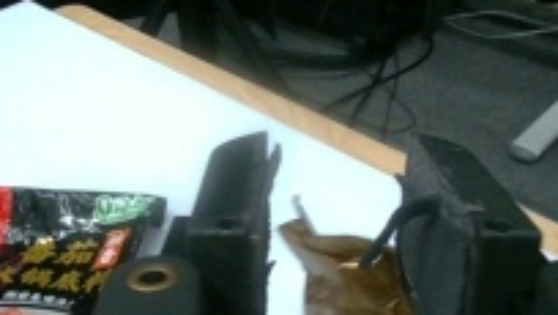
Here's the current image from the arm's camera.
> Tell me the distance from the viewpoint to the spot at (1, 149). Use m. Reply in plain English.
The z-distance from the camera to the spot at (1, 149) is 0.487 m.
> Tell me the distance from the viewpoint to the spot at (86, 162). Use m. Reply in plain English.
The z-distance from the camera to the spot at (86, 162) is 0.469 m.
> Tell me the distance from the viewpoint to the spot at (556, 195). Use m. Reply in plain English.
The z-distance from the camera to the spot at (556, 195) is 1.354 m.
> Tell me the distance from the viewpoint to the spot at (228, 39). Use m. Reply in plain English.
The z-distance from the camera to the spot at (228, 39) is 1.754 m.
